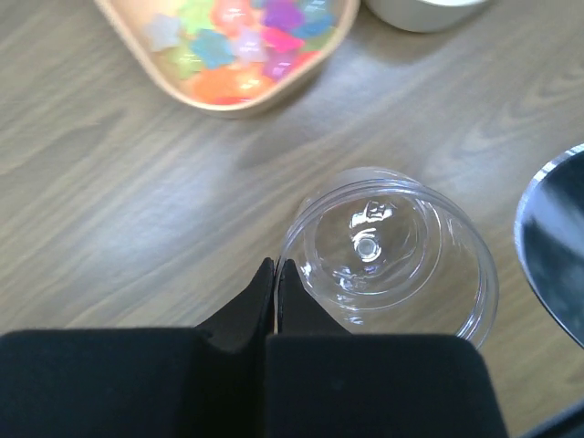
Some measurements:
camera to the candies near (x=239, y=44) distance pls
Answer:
About 7.4 in from the camera.
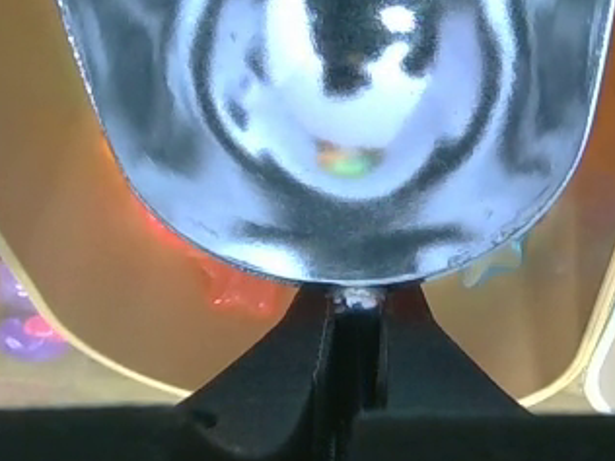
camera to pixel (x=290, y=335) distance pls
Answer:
About 4.2 in from the camera.
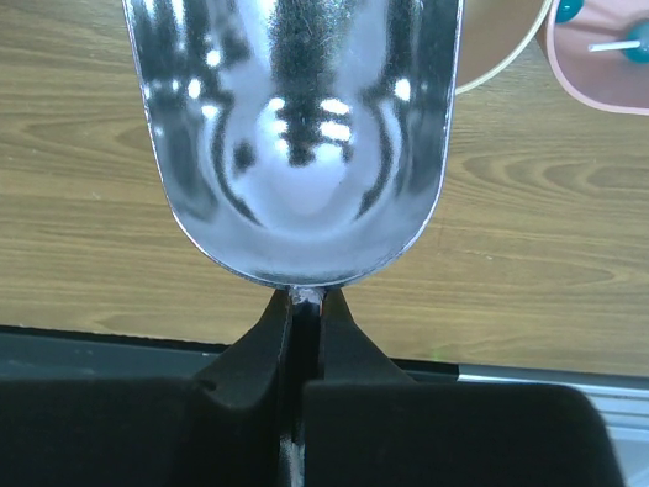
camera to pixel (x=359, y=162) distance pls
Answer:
About 3.8 in from the camera.
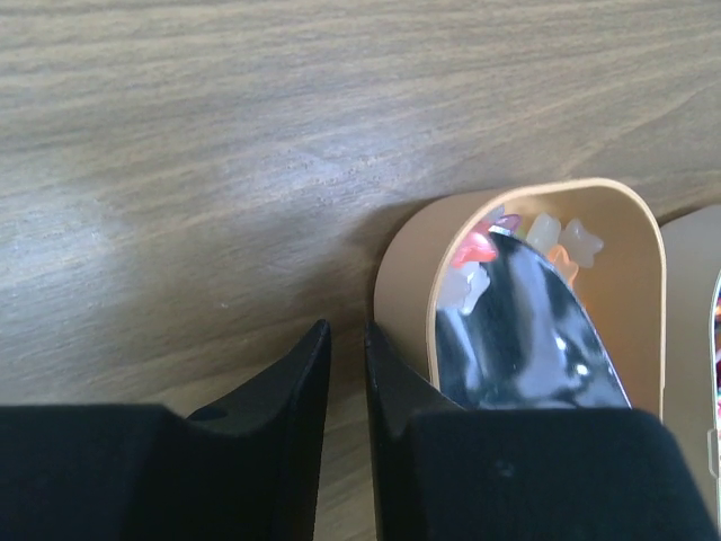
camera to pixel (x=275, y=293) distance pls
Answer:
About 5.7 in from the camera.
